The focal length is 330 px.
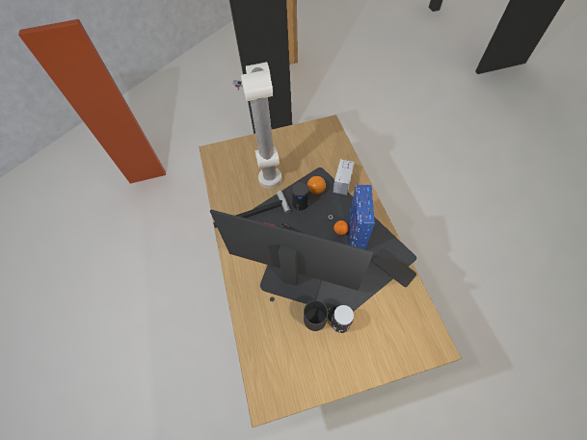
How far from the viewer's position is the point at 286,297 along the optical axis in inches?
49.38

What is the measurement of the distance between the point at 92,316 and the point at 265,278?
1335 millimetres

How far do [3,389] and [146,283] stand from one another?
878 mm

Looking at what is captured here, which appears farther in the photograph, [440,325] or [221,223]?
[440,325]

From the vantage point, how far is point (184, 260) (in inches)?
84.39

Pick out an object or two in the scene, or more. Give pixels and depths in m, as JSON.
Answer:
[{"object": "phone", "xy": [394, 268], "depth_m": 1.299}, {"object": "jar", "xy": [342, 319], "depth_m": 1.089}, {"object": "hammer", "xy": [266, 207], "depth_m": 1.444}, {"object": "box", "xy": [343, 176], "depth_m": 1.441}]

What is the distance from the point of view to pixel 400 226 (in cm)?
221.9

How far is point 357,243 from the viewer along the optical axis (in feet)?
4.213

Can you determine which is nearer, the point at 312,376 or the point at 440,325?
the point at 312,376

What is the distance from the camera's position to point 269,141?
4.242 ft

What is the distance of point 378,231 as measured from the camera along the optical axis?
1393 millimetres

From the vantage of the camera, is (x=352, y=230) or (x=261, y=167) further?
(x=261, y=167)

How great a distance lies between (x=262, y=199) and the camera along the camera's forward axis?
149.5cm

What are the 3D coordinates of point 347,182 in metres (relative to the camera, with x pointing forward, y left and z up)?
(1.425, -0.230, 0.161)

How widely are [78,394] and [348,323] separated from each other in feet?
5.243

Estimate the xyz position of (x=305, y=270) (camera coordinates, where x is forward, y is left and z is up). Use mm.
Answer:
(1181, -41, -178)

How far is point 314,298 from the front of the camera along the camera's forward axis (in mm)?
1244

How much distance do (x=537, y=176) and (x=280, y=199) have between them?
2.034 m
